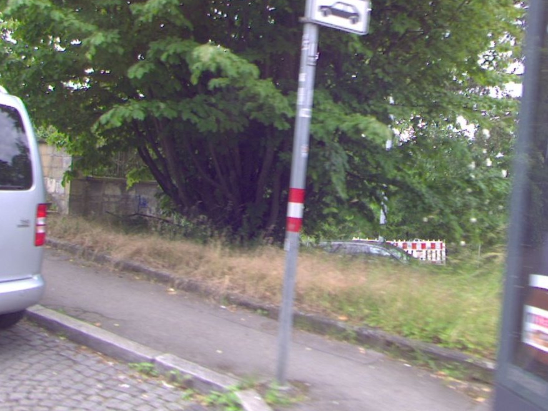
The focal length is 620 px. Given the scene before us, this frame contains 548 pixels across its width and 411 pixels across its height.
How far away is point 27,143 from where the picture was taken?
4.53m

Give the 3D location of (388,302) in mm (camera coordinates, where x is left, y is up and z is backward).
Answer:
(-983, -795, -5221)

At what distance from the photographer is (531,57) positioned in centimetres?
266

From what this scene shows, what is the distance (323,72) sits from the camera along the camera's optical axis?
8.07 m

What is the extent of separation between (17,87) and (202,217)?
3.36 metres

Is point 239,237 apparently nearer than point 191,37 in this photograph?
No

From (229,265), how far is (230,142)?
8.59 ft

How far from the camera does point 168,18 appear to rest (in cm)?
657

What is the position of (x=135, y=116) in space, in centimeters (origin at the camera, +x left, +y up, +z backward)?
(141, 88, -640)

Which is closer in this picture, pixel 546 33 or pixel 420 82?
pixel 546 33

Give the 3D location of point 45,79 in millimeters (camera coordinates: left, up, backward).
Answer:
(3117, 1677, -8662)

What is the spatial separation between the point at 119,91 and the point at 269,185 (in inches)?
98.8

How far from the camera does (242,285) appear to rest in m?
6.09

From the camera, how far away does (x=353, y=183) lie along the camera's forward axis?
30.9 feet

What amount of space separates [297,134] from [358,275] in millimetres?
3241

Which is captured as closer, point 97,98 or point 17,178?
point 17,178

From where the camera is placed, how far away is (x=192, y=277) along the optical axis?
6460 millimetres

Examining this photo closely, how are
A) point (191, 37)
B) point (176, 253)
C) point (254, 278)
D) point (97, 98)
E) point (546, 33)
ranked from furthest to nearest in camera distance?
point (97, 98) → point (191, 37) → point (176, 253) → point (254, 278) → point (546, 33)

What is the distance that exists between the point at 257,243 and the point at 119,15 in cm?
336

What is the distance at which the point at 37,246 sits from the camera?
4727 mm

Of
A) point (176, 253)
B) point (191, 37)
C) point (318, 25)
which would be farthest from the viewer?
point (191, 37)

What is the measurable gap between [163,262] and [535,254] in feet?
16.6

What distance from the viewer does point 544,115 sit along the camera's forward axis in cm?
256
